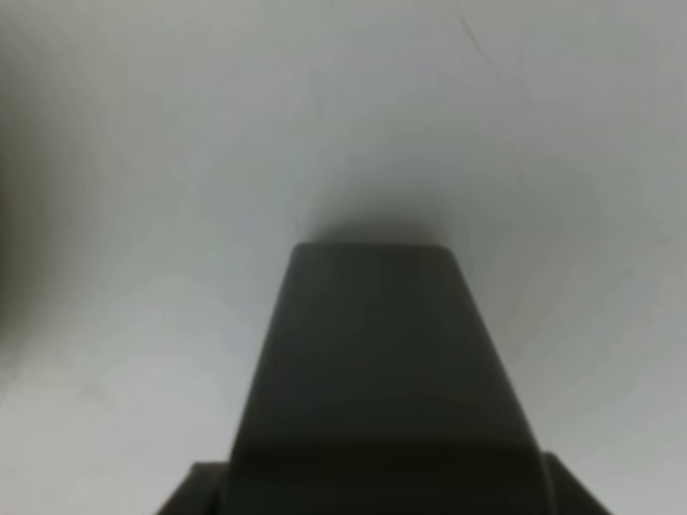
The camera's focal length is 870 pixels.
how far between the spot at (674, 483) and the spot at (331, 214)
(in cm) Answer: 9.9
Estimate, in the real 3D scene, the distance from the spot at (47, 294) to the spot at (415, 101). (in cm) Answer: 9.0
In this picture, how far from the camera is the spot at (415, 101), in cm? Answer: 18.1
